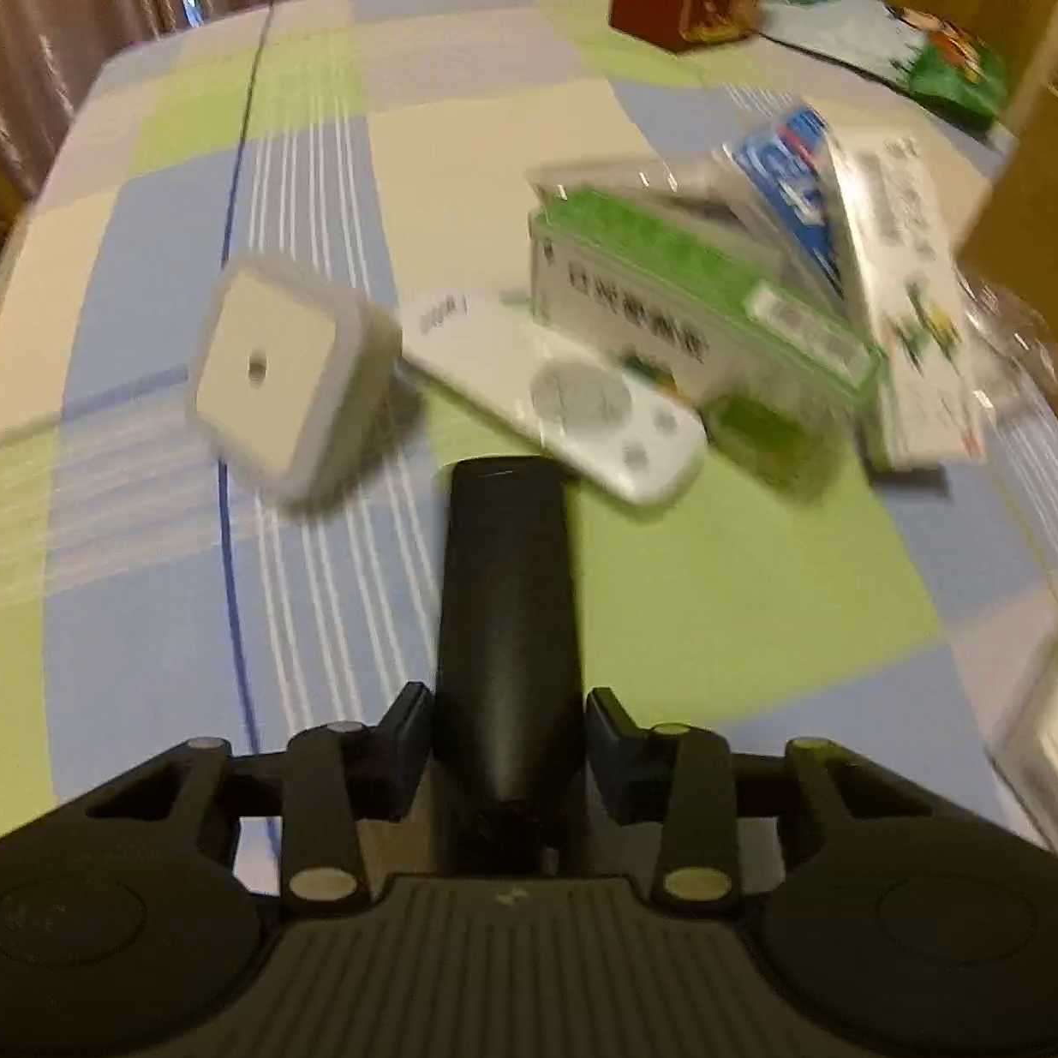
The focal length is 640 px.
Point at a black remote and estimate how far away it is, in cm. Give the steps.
Location: (507, 600)
Opposite edges: (438, 665), (579, 665)
Apparent size = 579 - 438 = 141 px
Physical size ≈ 3.4 cm
Distance from the camera = focal length · physical size / apparent size = 640 · 3.4 / 141 = 15.4 cm
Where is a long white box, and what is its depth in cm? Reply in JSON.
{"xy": [912, 292], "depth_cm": 17.0}
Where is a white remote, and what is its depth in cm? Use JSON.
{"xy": [570, 399], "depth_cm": 19.4}
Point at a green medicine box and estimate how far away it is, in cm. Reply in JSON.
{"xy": [698, 335], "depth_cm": 16.9}
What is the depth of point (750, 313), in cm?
15.9
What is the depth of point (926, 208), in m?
0.164
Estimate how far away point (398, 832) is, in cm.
14.8
